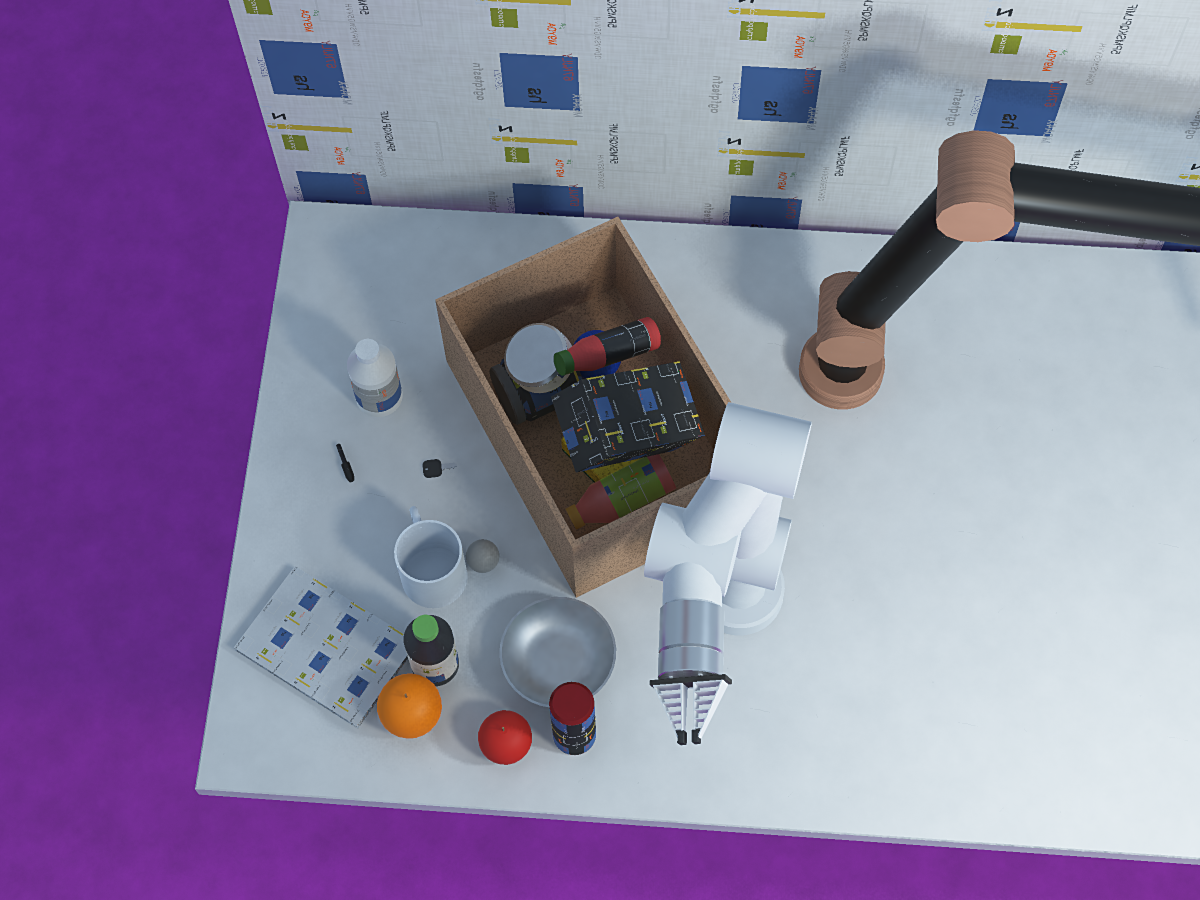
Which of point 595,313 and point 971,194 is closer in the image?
point 971,194

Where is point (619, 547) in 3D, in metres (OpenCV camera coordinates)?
(0.024, 0.119, 2.454)

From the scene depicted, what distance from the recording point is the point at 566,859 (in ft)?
10.070

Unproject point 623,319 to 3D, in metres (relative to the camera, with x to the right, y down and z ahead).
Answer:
(0.032, -0.176, 2.694)

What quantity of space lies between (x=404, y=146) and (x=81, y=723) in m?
1.126

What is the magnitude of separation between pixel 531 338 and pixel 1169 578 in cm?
86.2

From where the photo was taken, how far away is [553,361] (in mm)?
2511

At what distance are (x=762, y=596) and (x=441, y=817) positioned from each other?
33.42 inches

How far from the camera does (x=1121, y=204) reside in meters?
2.218

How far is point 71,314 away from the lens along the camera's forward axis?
11.406ft

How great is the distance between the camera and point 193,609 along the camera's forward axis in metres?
3.247

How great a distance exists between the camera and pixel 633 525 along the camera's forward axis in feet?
7.916

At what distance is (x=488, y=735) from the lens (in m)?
2.402

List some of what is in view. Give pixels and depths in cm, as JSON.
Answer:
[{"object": "key", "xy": [435, 468], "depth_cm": 260.7}]

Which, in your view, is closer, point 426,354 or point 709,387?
point 709,387

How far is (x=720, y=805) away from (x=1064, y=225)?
797mm

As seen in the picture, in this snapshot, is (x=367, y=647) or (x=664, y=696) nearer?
(x=664, y=696)

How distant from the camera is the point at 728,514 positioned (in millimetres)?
2202
